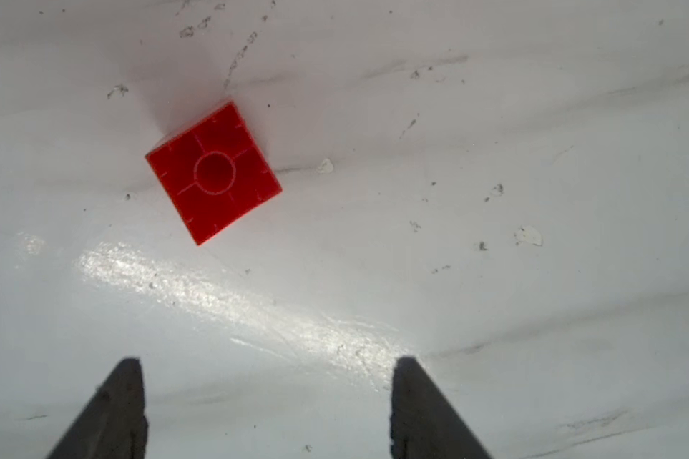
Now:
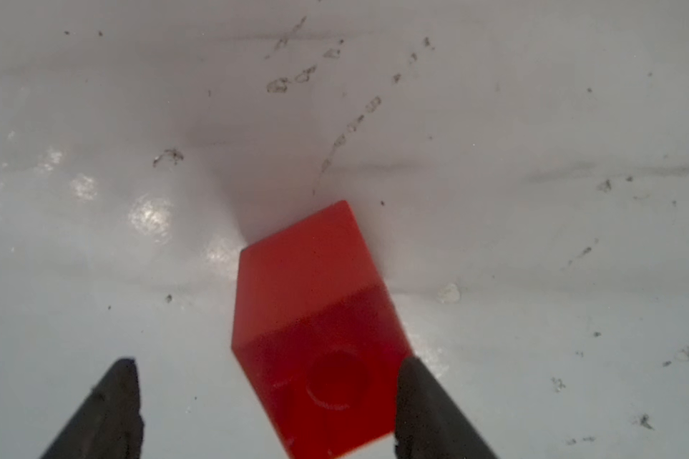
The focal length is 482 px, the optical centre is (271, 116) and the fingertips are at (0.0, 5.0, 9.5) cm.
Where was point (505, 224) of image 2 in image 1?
[354, 110]
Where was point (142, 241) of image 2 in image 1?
[104, 156]
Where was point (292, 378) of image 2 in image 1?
[189, 184]
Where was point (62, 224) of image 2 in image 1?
[44, 150]
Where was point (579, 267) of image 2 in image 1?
[411, 135]
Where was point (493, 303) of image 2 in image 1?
[357, 169]
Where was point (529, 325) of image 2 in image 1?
[385, 183]
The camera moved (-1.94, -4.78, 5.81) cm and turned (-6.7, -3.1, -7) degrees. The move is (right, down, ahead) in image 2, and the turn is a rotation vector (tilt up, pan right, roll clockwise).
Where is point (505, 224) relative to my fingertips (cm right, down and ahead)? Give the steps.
Match in image 1: (354, 110)
Lens distortion: small
Corrected for the turn = (354, 110) rotated by (6.7, 3.1, 7) degrees = (385, 65)
Parallax in y = 65 − 224 = -159 px
Pixels from centre = 65 − 116 = -51 px
Depth = (focal length × move down − pixels from centre × move ahead) ÷ parallax = (482 × (-4.78) − (-51) × 5.81) ÷ (-159) = (-2303.96 − (-296.31)) ÷ (-159) = -2007.65 ÷ (-159) = 12.6 cm
Right of the camera = (x − centre x) × depth ÷ focal length = (505 − 271) × 12.6 ÷ 482 = 6.1 cm
Down from the camera = (y − centre y) × depth ÷ focal length = (224 − 116) × 12.6 ÷ 482 = 2.8 cm
Offset = (right, down, depth) − fingertips = (6.1, 2.8, 12.6) − (0.0, 5.0, 9.5) = (6.1, -2.2, 3.1) cm
Between the fingers? no
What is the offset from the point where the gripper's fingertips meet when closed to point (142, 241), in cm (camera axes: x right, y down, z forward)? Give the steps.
Match in image 1: (104, 156)
Lens distortion: small
Corrected for the turn = (104, 156) rotated by (6.7, 3.1, 7) degrees = (133, 81)
Parallax in y = 81 − 241 = -160 px
Pixels from centre = 81 − 116 = -35 px
Depth = (focal length × move down − pixels from centre × move ahead) ÷ parallax = (482 × (-4.78) − (-35) × 5.81) ÷ (-160) = (-2303.96 − (-203.35)) ÷ (-160) = -2100.61 ÷ (-160) = 13.1 cm
Right of the camera ≈ -3.5 cm
Down from the camera ≈ 3.2 cm
Offset = (right, down, depth) − fingertips = (-3.5, 3.2, 13.1) − (0.0, 5.0, 9.5) = (-3.5, -1.8, 3.6) cm
Between the fingers? no
